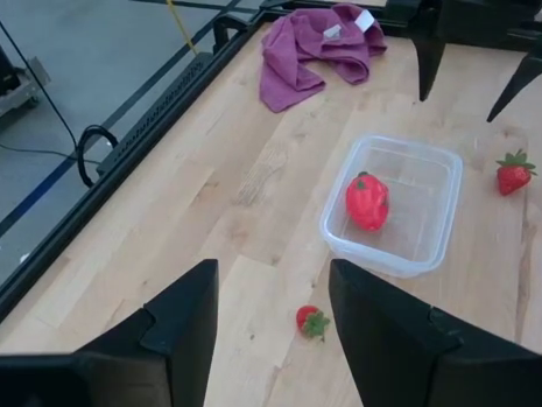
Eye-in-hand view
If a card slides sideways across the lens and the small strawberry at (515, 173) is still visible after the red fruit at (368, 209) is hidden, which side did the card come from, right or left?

left

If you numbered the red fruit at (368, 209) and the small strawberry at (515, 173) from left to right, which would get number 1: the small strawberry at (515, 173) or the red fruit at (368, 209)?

the red fruit

